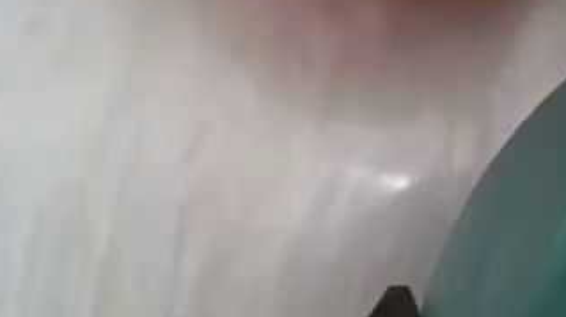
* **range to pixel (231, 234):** 16.3 centimetres
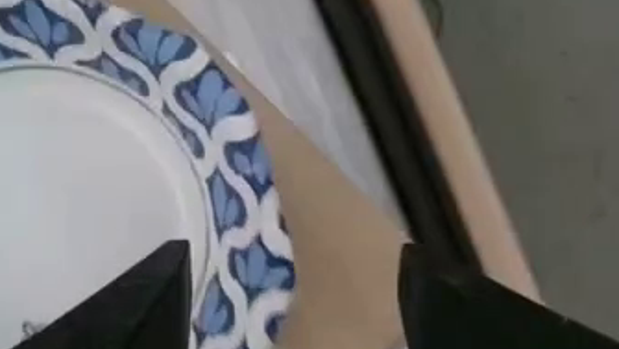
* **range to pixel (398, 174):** 29.4 centimetres
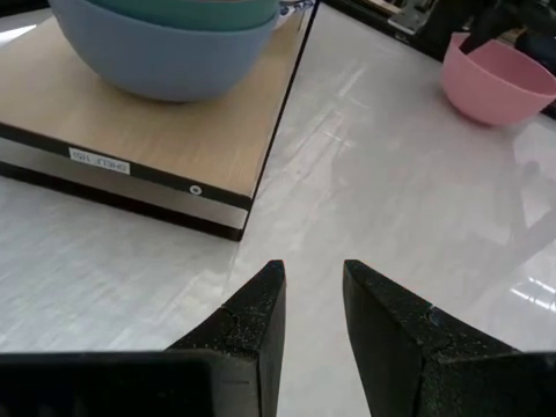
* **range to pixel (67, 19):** 21.8 centimetres
